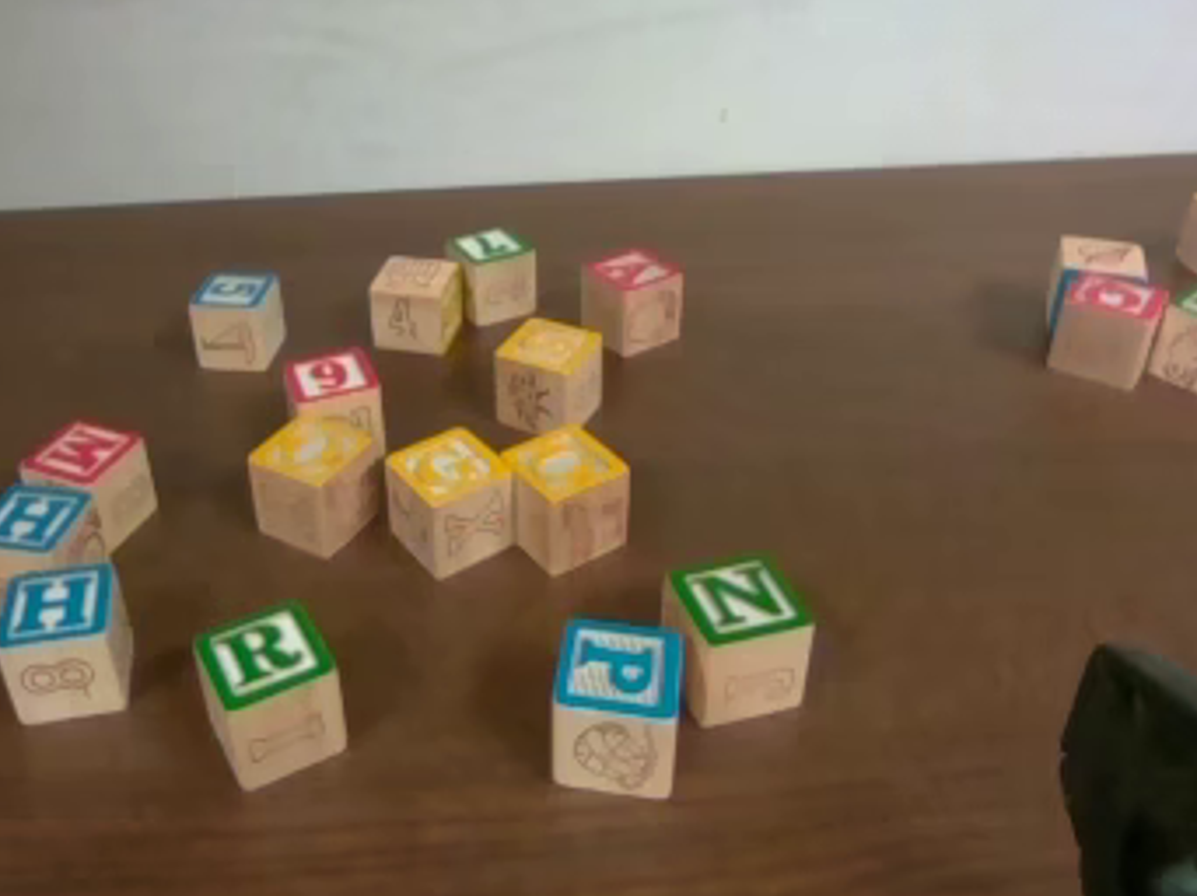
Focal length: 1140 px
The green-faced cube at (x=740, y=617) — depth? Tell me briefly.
From the viewpoint of this photo, the green-faced cube at (x=740, y=617) is 29.6 cm away.

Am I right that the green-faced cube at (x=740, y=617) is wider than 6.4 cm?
No.

